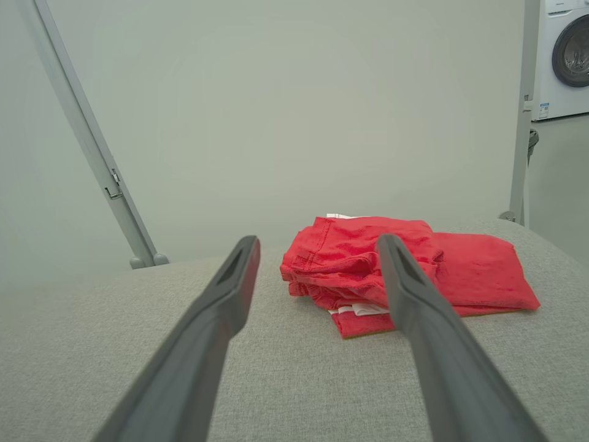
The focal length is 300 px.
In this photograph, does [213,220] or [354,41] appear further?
[213,220]

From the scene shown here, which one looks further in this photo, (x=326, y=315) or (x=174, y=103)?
(x=174, y=103)

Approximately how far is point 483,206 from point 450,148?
0.15 m

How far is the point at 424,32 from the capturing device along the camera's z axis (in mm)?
525

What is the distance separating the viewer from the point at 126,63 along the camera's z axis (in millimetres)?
629

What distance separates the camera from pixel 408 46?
54.1 centimetres

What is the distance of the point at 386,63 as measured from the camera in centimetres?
56.3

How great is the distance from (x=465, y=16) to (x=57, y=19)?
0.78 metres

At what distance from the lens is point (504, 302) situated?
0.890 ft

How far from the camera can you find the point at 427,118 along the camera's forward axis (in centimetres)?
58.6

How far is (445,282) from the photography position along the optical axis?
288mm

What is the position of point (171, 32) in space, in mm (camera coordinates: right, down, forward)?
(-243, -373, 599)

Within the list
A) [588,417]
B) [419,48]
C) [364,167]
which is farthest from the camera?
[364,167]

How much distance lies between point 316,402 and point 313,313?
10.0cm

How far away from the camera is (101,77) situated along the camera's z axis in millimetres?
642

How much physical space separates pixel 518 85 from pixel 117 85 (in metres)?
0.80

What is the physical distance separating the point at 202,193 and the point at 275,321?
530 mm

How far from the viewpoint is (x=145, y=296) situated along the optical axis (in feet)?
1.24

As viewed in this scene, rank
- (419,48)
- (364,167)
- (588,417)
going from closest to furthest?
(588,417) → (419,48) → (364,167)

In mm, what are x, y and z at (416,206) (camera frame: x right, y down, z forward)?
(277, -32, 674)

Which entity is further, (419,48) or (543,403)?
(419,48)

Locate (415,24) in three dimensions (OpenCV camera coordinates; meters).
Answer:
(0.217, -0.353, 0.523)

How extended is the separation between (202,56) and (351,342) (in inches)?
24.09
